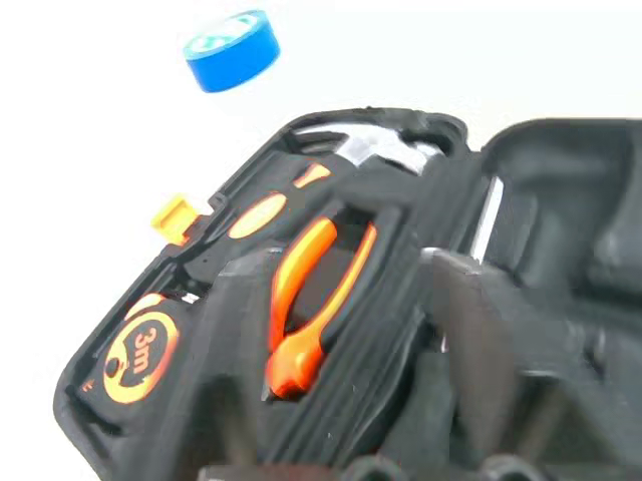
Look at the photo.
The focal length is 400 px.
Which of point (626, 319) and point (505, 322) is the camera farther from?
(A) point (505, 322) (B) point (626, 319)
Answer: (B)
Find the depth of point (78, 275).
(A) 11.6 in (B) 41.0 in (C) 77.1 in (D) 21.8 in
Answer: (A)
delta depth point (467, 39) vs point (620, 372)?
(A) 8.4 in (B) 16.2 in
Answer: (A)
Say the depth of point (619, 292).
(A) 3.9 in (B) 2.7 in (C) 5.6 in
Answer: (C)
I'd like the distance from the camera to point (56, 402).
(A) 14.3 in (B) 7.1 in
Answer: (B)
